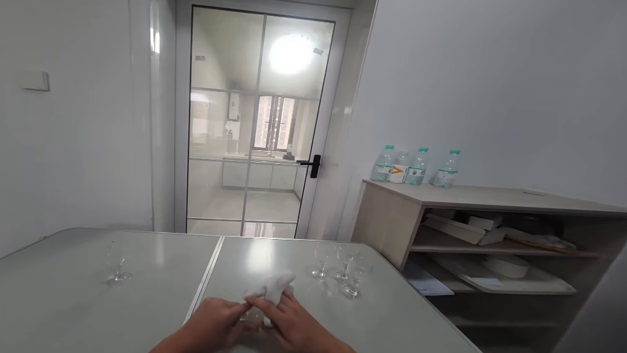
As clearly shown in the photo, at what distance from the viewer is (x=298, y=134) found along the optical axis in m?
3.528

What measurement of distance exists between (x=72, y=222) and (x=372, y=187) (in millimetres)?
1414

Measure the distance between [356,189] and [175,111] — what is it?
1.041 metres

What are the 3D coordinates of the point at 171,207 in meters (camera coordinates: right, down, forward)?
(-0.828, 0.247, 0.974)

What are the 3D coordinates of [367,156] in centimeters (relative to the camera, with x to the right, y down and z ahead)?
(23.1, -12.2, 94.3)

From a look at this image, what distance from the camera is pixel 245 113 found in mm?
2869

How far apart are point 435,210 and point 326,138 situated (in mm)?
672

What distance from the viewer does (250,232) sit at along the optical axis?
3967 millimetres

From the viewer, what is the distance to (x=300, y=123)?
3.419 meters

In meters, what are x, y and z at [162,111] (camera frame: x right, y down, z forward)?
(-0.734, -0.431, 0.779)

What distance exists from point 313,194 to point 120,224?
3.341ft

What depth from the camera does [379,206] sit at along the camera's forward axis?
884mm

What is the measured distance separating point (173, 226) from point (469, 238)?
1.414 meters

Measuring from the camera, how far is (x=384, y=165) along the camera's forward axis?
0.942m

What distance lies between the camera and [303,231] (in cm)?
123.6

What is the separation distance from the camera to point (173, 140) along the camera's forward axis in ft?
2.803

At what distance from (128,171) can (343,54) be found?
120.2cm

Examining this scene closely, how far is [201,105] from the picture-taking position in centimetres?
253.2
